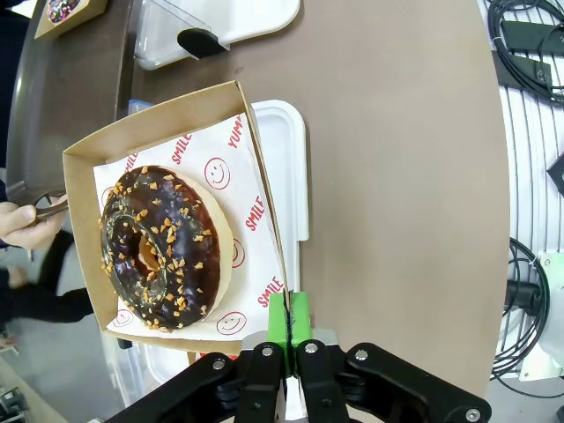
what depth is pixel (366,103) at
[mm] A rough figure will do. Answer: 372 mm
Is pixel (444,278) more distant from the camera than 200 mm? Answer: yes
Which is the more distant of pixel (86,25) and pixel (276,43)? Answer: pixel (276,43)
